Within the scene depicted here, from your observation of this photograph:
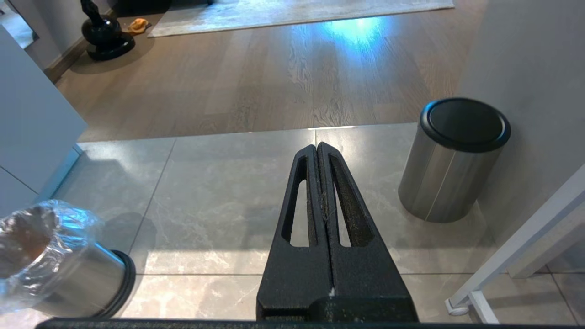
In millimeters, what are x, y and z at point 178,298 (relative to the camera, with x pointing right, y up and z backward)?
(-314, -362, -798)

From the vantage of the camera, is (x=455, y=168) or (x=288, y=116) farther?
(x=288, y=116)

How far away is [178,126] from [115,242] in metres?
0.543

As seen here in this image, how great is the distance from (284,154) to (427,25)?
3.914 ft

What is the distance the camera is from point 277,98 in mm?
1329

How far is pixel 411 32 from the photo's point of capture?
5.211 ft

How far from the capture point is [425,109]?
0.754 meters

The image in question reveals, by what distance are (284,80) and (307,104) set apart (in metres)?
0.226

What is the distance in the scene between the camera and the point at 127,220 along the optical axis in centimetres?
98.1

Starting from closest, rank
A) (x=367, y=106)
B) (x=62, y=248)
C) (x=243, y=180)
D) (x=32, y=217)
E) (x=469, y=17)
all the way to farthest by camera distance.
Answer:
(x=62, y=248)
(x=32, y=217)
(x=243, y=180)
(x=367, y=106)
(x=469, y=17)

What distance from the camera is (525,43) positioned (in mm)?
661

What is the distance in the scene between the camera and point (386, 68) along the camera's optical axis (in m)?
1.397

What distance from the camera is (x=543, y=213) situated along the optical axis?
424 mm

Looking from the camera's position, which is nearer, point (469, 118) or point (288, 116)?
point (469, 118)

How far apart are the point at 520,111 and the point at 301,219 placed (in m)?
0.608

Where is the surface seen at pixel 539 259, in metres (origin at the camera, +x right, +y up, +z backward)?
(0.567, -0.216, -0.673)

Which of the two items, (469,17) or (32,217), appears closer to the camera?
(32,217)

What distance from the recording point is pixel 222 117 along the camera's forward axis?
50.45 inches

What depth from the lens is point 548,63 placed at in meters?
0.606

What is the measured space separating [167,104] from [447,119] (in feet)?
3.923

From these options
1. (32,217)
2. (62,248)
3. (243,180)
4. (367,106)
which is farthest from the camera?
(367,106)

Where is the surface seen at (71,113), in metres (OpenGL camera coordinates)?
(-0.844, 0.199, -1.105)

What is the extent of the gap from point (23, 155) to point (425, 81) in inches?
60.21
